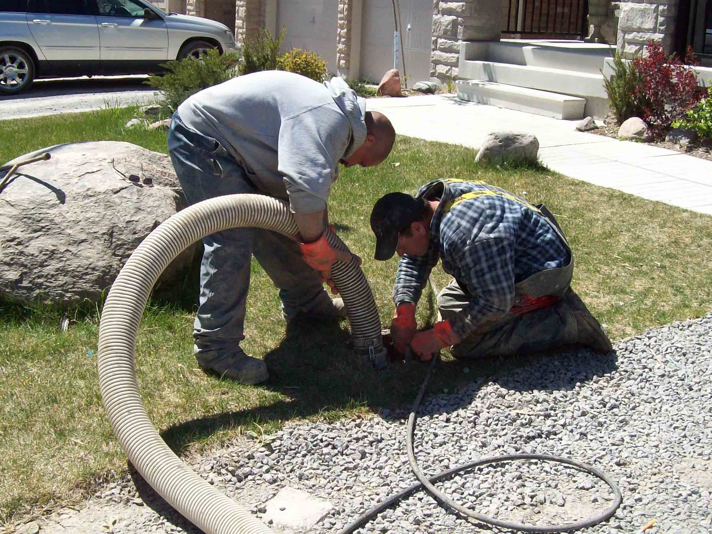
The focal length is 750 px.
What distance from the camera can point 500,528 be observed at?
278 cm

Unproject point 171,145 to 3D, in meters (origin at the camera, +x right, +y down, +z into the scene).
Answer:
(-0.91, -0.60, 3.72)

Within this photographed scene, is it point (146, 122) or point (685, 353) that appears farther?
point (146, 122)

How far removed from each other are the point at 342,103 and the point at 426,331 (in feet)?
4.06

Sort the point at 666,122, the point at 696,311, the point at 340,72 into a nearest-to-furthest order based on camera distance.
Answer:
the point at 696,311 < the point at 666,122 < the point at 340,72

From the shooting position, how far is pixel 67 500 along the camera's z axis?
290 cm

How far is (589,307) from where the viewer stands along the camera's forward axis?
462 centimetres

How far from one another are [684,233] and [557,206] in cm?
105

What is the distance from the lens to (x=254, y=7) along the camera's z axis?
17986mm

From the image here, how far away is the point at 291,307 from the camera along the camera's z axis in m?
4.45

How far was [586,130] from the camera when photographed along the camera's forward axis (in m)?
9.75

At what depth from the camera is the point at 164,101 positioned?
9.86m

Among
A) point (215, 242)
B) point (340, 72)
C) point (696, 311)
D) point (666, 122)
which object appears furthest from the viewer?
point (340, 72)

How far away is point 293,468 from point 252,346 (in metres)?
1.17

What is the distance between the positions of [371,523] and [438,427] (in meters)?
0.71

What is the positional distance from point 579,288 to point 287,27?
14.6 meters

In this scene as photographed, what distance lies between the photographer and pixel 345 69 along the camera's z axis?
613 inches

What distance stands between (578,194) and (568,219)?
724mm

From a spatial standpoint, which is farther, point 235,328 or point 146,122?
point 146,122

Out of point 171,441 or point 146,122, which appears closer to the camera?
point 171,441

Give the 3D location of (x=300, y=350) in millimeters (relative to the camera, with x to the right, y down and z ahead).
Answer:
(-306, 460, 4179)

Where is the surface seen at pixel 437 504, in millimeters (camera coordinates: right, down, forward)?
(317, 924, 2927)

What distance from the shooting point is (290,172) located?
3.19m
